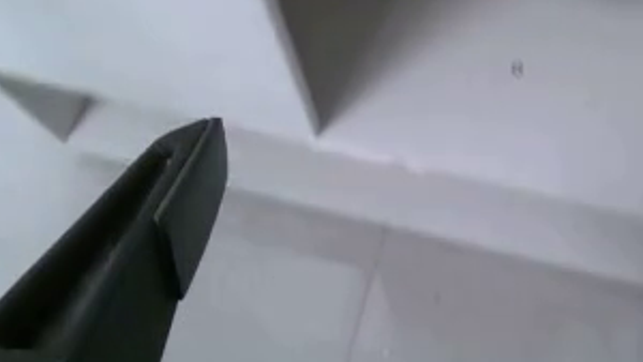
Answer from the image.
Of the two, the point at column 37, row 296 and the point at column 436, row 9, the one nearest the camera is the point at column 37, row 296.
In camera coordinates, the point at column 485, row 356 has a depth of 54.5 cm.
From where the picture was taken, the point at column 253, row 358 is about 58.2 cm away.
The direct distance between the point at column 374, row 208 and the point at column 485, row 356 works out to 15.2 cm.
